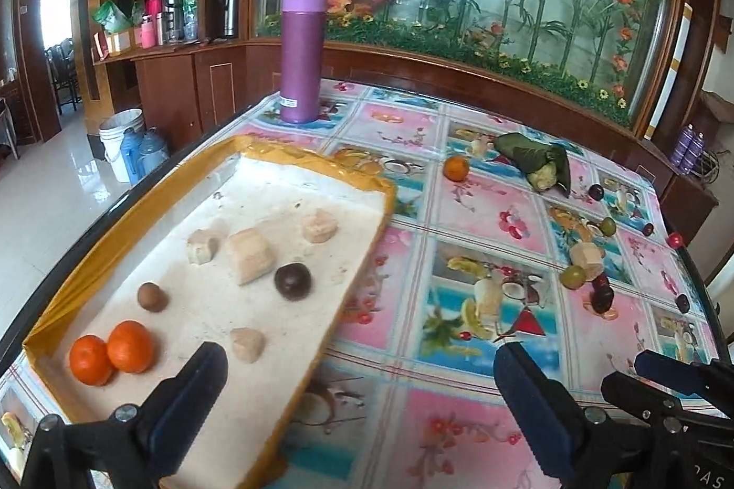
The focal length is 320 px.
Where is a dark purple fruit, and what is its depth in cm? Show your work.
Position in the image: (292, 279)
Endpoints: (288, 264), (297, 300)
Span in pixels = √((297 − 288)² + (300 − 264)²) = 37 px
Real span ≈ 2.6 cm
Depth = focal length × real span / span in pixels = 320 × 2.6 / 37 = 22.5 cm
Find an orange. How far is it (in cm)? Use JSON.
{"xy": [129, 340], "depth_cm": 15.8}
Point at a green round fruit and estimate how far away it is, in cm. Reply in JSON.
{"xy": [573, 277], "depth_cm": 25.9}
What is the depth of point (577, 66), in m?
0.94
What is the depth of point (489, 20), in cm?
94.4
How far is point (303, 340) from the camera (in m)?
0.21
